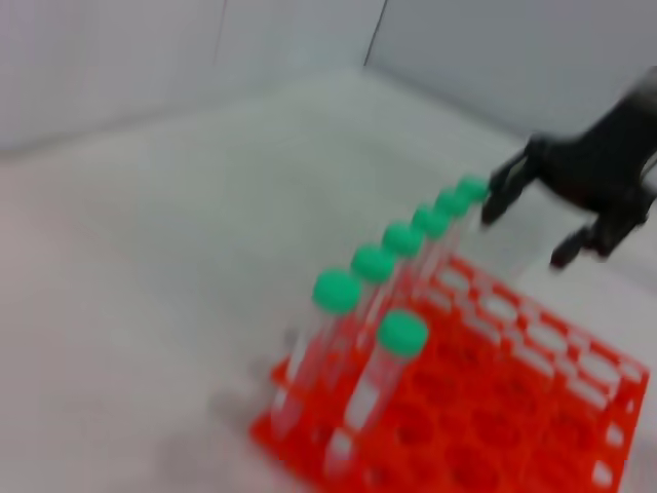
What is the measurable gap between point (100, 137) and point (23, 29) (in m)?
0.129

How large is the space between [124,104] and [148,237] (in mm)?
166

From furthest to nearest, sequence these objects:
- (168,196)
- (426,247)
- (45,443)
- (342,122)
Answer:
(342,122) → (168,196) → (426,247) → (45,443)

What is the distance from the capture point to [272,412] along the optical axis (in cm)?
32.2

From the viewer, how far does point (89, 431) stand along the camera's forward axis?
12.15 inches

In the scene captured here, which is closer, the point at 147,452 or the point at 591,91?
the point at 147,452

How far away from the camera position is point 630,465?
41.5cm

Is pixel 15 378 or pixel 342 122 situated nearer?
pixel 15 378

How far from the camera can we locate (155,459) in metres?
0.307

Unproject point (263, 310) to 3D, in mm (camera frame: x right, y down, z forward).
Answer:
(-40, 42, 423)

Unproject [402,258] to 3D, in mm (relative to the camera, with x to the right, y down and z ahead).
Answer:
(43, 5, 333)

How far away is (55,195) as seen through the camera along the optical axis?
0.459 meters

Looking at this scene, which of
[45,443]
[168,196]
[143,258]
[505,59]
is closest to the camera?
[45,443]

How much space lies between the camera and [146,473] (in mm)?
299

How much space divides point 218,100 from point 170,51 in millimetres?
112

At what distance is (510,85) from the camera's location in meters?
0.874

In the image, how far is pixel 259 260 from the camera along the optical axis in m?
0.470

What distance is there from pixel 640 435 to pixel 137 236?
1.254ft

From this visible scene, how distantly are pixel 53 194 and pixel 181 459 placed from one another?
24.1 cm

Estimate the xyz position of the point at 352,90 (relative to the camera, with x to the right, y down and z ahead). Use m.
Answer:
(0.042, -0.216, 0.852)

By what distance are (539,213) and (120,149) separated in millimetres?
455

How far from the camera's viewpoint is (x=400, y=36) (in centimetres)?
92.0

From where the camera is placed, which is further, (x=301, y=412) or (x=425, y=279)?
(x=425, y=279)
